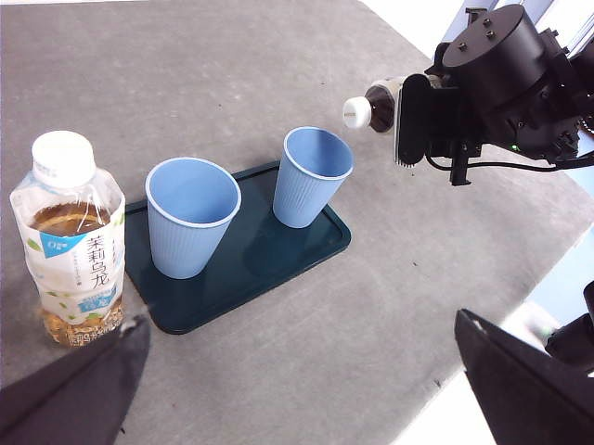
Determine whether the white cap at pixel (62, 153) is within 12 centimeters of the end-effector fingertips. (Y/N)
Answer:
N
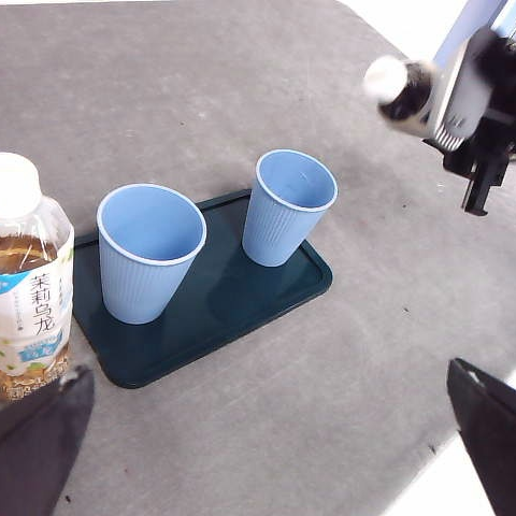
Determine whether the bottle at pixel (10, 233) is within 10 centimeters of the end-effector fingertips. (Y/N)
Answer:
N
